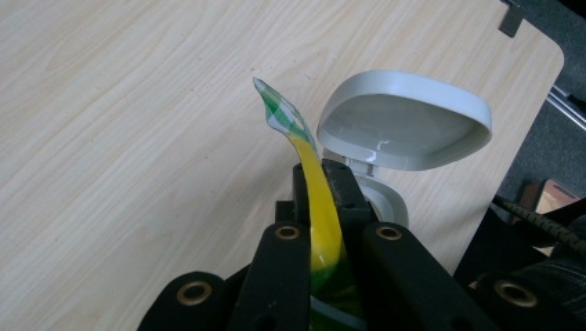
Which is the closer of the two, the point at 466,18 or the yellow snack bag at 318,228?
The yellow snack bag at 318,228.

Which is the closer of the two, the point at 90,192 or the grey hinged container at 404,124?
The grey hinged container at 404,124.

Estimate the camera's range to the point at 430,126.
Approximately 15 cm.

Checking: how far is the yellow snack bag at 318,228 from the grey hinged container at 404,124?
Approximately 10 cm.

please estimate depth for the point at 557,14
Approximately 117 cm.

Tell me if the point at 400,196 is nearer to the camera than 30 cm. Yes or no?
Yes.

